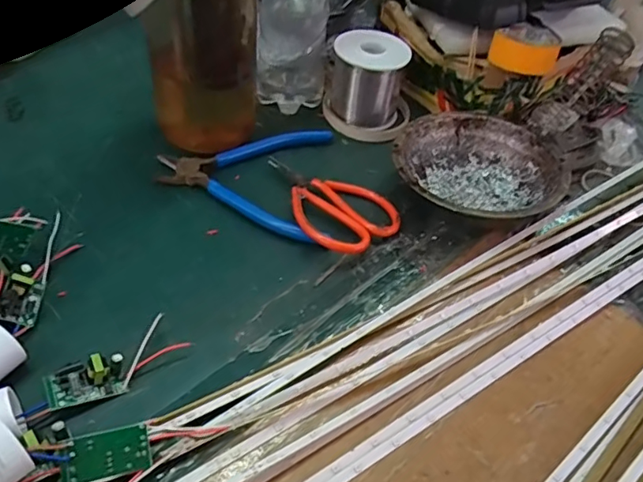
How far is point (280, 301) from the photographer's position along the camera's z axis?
0.344m

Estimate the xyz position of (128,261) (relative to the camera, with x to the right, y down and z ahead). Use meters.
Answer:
(-0.128, 0.013, 0.356)

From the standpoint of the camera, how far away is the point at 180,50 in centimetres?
41.1

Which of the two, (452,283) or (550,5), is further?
(550,5)

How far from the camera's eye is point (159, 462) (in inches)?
10.19

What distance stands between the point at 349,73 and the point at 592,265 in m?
0.248

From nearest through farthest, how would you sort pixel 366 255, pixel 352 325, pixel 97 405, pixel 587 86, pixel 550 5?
pixel 97 405 → pixel 352 325 → pixel 366 255 → pixel 587 86 → pixel 550 5

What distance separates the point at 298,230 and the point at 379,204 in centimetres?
7.6

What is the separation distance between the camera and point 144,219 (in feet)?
1.257

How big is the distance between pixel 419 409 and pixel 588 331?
13.6 centimetres

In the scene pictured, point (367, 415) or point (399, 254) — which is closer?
point (367, 415)

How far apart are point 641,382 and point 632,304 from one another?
7.3 cm

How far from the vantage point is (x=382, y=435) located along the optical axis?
281 millimetres

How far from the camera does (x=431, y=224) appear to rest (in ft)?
1.359

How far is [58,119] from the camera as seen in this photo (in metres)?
0.467

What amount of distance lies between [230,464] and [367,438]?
71mm

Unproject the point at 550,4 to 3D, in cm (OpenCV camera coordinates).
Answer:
(20.1, -20.7, 47.1)

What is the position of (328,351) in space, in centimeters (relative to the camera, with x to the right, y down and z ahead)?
(0.4, 6.4, 31.1)

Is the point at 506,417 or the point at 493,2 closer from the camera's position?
the point at 506,417

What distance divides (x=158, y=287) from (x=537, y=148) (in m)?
0.307

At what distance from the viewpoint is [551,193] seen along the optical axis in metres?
0.388

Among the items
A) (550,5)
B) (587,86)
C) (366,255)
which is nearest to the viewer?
(366,255)

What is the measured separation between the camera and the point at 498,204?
1.397ft
